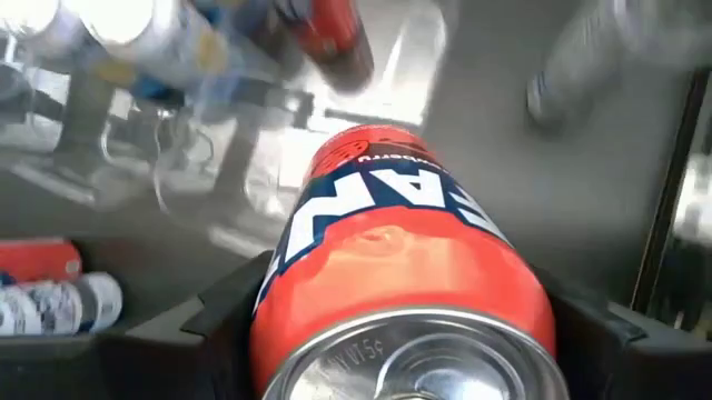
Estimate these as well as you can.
I need to know: is pixel [502, 147] nearer the camera than pixel [310, 336] is? True or false?
False.

Taking depth into account, what's the distance between pixel [328, 202] and the red can at pixel [406, 277]?
Approximately 3.0 cm.

Say how far pixel [502, 147] is from pixel [300, 71].
Approximately 20.3 cm.

Pixel [518, 20] farther than the red can at pixel [406, 277] by?
Pixel [518, 20] is farther by 25.2 cm.

How far is pixel [685, 265] from where the picture was taken?
Pixel [685, 265] sits about 24.3 cm away.

which one is more distant pixel [300, 71] or pixel [328, 202]
It would be pixel [300, 71].

Pixel [482, 25] is how far from the camera?
The depth is 32.2 cm.

